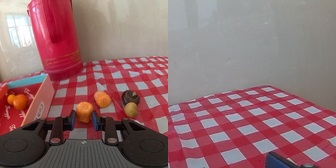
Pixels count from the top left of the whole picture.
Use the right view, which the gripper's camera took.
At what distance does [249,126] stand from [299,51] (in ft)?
1.43

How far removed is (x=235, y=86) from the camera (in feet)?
2.00

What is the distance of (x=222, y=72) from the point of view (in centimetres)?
58.1

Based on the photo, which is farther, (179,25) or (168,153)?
(179,25)

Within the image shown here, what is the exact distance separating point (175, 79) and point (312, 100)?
0.55 meters

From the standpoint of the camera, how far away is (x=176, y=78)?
51.6 cm

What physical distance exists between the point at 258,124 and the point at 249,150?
3.54 inches

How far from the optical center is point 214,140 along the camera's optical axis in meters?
0.33

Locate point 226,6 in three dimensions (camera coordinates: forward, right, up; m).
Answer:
(0.552, -0.064, 0.230)

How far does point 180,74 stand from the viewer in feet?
1.70

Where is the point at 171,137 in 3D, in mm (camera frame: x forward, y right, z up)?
(327, -143, -97)

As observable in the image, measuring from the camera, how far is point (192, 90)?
1.781ft

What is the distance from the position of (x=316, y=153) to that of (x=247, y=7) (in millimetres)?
467

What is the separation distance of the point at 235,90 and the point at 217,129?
245 millimetres

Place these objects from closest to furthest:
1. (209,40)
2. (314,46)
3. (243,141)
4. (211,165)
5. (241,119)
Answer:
1. (211,165)
2. (243,141)
3. (241,119)
4. (209,40)
5. (314,46)

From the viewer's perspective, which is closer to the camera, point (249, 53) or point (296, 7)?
point (249, 53)

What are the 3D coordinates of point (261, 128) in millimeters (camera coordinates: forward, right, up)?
(368, 20, -83)

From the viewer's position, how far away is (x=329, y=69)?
82.4 centimetres

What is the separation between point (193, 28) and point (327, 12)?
22.48 inches

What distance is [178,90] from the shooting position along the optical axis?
20.57 inches

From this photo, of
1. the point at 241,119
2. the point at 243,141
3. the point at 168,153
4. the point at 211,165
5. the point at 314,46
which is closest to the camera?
the point at 211,165

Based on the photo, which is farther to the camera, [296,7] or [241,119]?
[296,7]

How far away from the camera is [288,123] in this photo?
38.1cm
